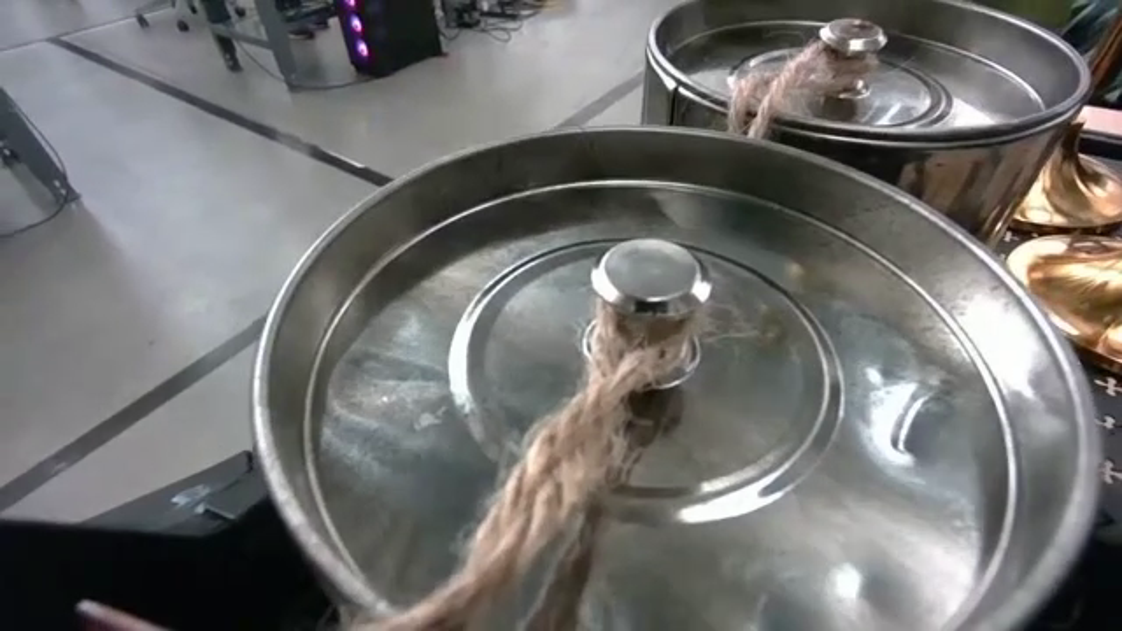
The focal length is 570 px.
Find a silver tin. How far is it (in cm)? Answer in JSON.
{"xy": [812, 470], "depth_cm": 9.1}
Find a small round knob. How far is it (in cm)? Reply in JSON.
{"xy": [649, 274], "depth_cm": 9.7}
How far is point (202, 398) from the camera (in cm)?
143.0
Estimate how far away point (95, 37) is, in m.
3.49
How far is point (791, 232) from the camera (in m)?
0.12
